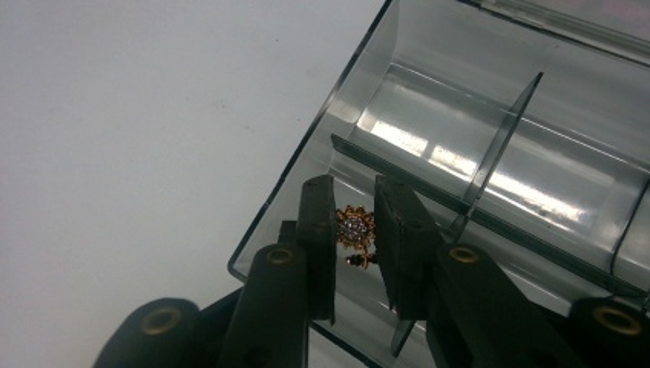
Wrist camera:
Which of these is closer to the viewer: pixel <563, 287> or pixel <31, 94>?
Pixel <563, 287> is nearer.
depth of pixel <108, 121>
Approximately 18.3 cm.
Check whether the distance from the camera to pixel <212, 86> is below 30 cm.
Yes
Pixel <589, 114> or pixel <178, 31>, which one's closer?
Pixel <589, 114>.
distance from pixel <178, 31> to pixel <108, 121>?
I get 6.4 cm.
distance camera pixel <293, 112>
Somewhere near 16.5 cm.
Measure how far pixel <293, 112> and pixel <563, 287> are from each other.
Best guess: 13.6 cm.
